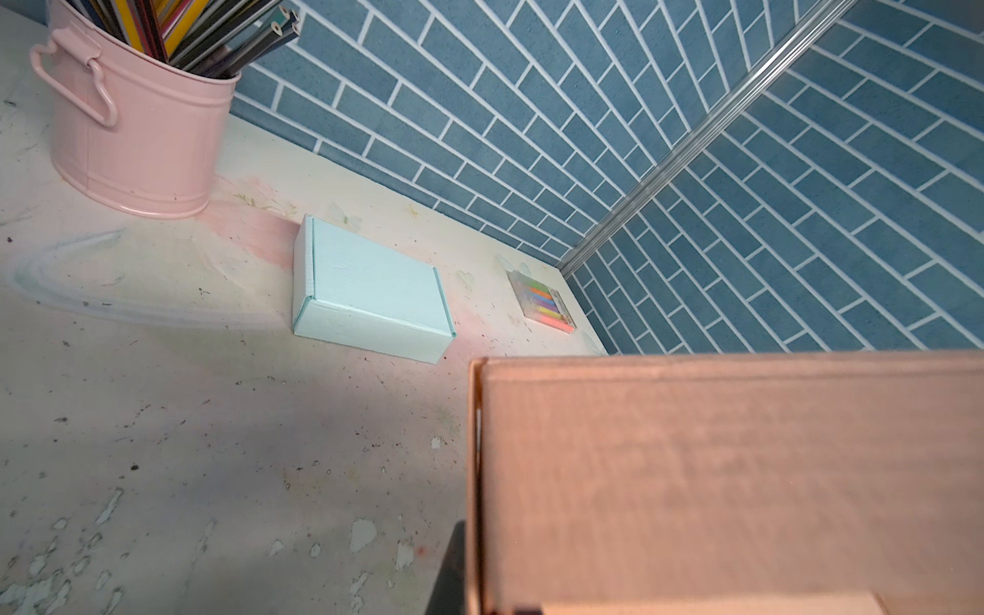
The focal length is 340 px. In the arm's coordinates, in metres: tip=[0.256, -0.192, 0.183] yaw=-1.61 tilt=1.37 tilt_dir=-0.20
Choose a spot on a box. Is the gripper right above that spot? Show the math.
Box: at (370, 302)
Where the gripper would land: (475, 536)
Error right in the image: about -0.019 m
Error up in the image: about 0.224 m
Image right, in the arm's axes = (cos(yaw), sin(yaw)) = (cos(-1.61), sin(-1.61)) = (-0.039, -0.999)
Image up, in the arm's axes = (-sin(yaw), cos(yaw)) = (0.999, -0.039)
Move = error right * image right + error up * image up = -0.019 * (-0.039, -0.999) + 0.224 * (0.999, -0.039) = (0.225, 0.010) m
Target = tip + move = (0.256, -0.192) + (0.225, 0.010) = (0.481, -0.182) m
Distance to move = sqrt(0.225^2 + 0.010^2) = 0.225 m
Lined up (within 0.02 m)? 0.225 >= 0.02, so no
